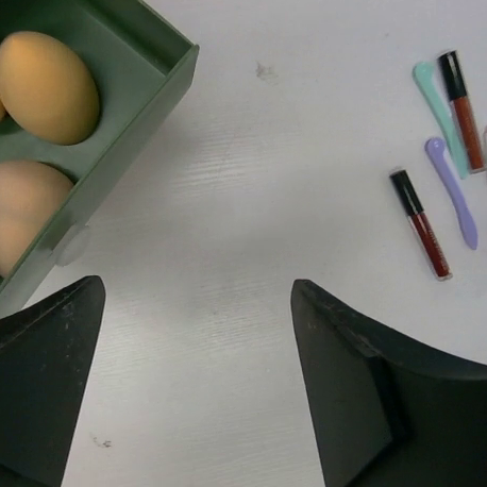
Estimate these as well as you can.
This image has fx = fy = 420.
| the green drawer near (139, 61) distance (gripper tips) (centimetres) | 11.7 |
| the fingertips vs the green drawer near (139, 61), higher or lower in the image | lower |
